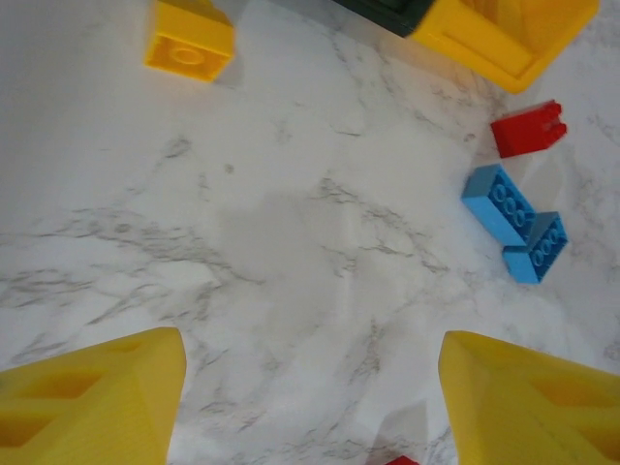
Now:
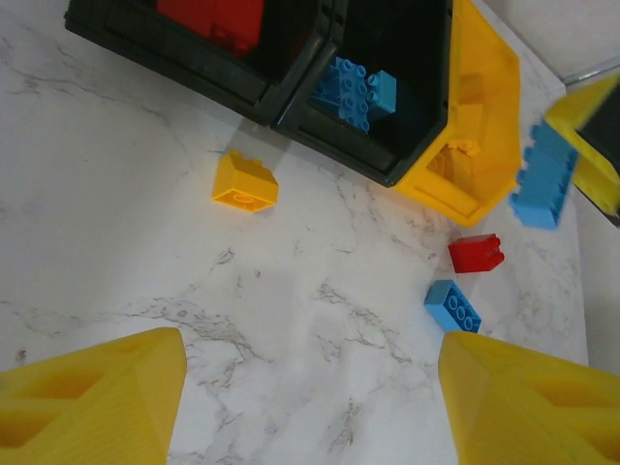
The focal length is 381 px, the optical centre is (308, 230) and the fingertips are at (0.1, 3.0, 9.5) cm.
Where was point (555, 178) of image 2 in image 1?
out of view
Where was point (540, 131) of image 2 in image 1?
out of view
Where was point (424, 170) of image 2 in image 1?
[456, 4]
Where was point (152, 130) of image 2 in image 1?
out of view
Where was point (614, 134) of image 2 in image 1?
out of view
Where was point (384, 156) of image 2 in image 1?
out of view
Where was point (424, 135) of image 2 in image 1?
out of view
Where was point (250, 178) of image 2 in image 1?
[188, 17]
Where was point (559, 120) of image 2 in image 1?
out of view
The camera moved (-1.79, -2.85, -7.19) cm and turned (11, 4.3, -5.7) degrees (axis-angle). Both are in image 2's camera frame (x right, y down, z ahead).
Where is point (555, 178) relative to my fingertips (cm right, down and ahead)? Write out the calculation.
Same point in image 1: out of view, so can't triangulate
Depth by eye ≈ 21.9 cm
Right of the camera ≈ 14.4 cm
Down from the camera ≈ -3.0 cm
From the fingertips = (right, down, depth) - fingertips = (14.4, -3.0, 21.9) - (0.1, 3.0, 9.5) = (14.3, -6.0, 12.4) cm
Would the fingertips close on that exact spot? no
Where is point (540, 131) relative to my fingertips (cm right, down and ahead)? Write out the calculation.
Same point in image 1: out of view, so can't triangulate
Depth by eye ≈ 23.0 cm
Right of the camera ≈ 14.2 cm
Down from the camera ≈ -6.1 cm
From the fingertips = (right, down, depth) - fingertips = (14.2, -6.1, 23.0) - (0.1, 3.0, 9.5) = (14.1, -9.1, 13.5) cm
Would the fingertips close on that exact spot? no
